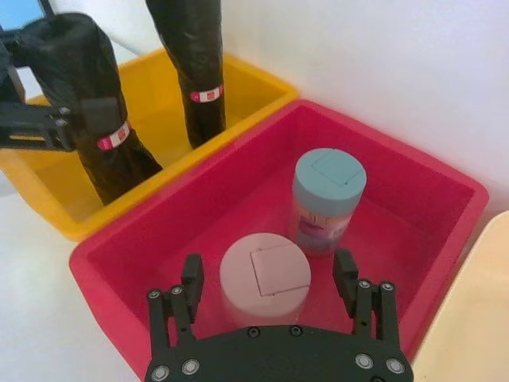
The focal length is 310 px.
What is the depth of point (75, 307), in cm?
23.5
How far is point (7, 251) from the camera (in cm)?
26.3
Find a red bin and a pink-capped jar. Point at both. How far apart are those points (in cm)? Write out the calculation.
Red bin: pixel (430, 207), depth ≈ 25.8 cm
Pink-capped jar: pixel (265, 278), depth ≈ 16.4 cm
Difference across the image ≈ 14.4 cm
Depth difference = 25.8 - 16.4 = 9.4 cm
Distance = √(difference across the image² + depth difference²) = √(14.4² + 9.4²) = 17.2 cm
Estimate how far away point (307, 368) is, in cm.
9.4
